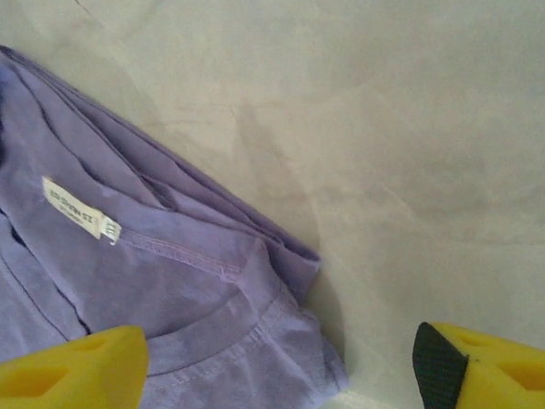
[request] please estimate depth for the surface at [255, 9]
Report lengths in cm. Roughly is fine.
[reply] 16 centimetres
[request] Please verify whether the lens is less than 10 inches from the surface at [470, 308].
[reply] Yes
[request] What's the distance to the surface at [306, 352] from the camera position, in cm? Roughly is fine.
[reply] 14 centimetres
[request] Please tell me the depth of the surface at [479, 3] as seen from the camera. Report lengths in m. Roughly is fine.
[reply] 0.12 metres
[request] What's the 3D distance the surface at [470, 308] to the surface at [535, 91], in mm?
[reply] 78 millimetres
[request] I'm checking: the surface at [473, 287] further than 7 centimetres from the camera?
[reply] Yes
